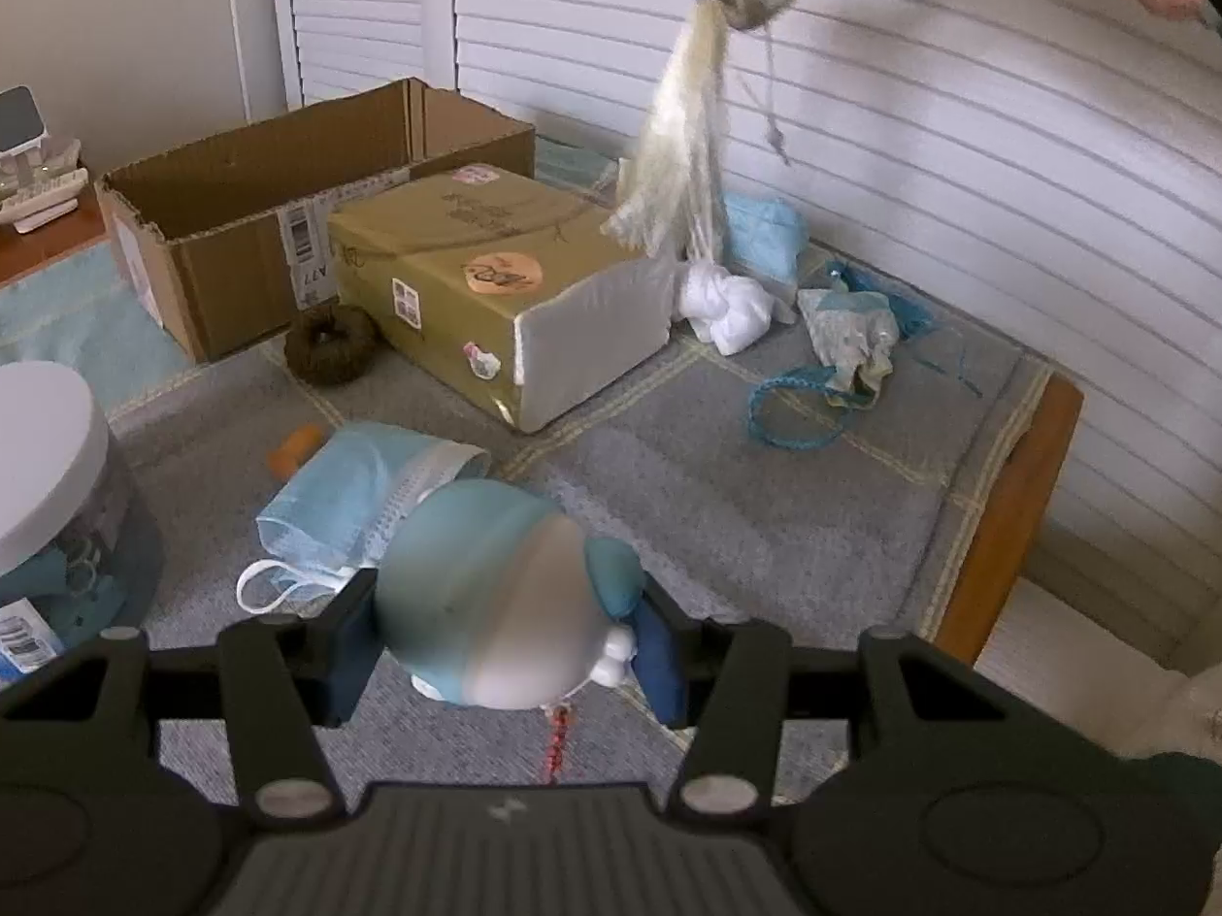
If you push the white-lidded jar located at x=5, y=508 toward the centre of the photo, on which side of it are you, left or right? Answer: Left
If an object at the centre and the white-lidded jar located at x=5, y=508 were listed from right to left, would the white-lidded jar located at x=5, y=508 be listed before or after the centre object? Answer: After
